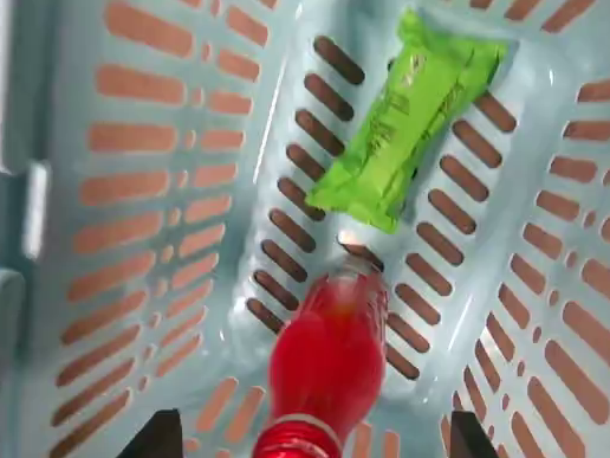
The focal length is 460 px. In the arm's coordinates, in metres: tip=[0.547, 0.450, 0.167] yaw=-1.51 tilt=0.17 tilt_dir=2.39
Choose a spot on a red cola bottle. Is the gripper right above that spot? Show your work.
Red cola bottle: at (318, 384)
Where the gripper would land: (319, 415)
Offset right in the image ≈ -0.004 m
Offset up in the image ≈ 0.002 m
Image right, in the arm's axes = (cos(yaw), sin(yaw)) = (cos(-1.51), sin(-1.51)) = (0.061, -0.998)
Image up, in the arm's axes = (-sin(yaw), cos(yaw)) = (0.998, 0.061)
Move = offset right * image right + offset up * image up = -0.004 * (0.061, -0.998) + 0.002 * (0.998, 0.061) = (0.002, 0.004) m
New position = tip + move = (0.547, 0.450) + (0.002, 0.004) = (0.549, 0.454) m
Distance to move = sqrt(0.002^2 + 0.004^2) = 0.004 m
Lined up (within 0.02 m)? 0.004 < 0.02, so yes
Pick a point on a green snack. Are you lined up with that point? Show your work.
Green snack: at (404, 117)
Where the gripper would land: (319, 415)
Offset right in the image ≈ 0.026 m
Offset up in the image ≈ 0.104 m
Image right, in the arm's axes = (cos(yaw), sin(yaw)) = (cos(-1.51), sin(-1.51)) = (0.061, -0.998)
Image up, in the arm's axes = (-sin(yaw), cos(yaw)) = (0.998, 0.061)
Move = offset right * image right + offset up * image up = 0.026 * (0.061, -0.998) + 0.104 * (0.998, 0.061) = (0.105, -0.020) m
New position = tip + move = (0.547, 0.450) + (0.105, -0.020) = (0.652, 0.430) m
Distance to move = sqrt(0.105^2 + (-0.020)^2) = 0.107 m
Lined up (within 0.02 m)? 0.107 >= 0.02, so no
